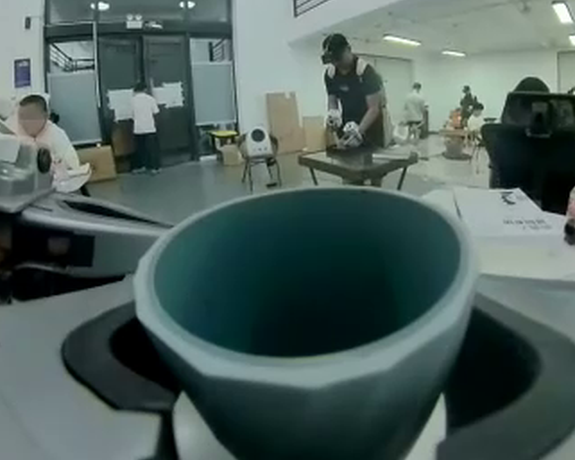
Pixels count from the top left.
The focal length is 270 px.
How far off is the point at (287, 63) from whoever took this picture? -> 195.6 inches.
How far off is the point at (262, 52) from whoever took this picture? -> 183.1 inches.
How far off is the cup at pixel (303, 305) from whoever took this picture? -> 4.5 inches.
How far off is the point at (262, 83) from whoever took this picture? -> 193.5 inches.
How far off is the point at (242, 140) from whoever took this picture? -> 130.9 inches.
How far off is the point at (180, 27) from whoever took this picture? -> 156.6 inches.
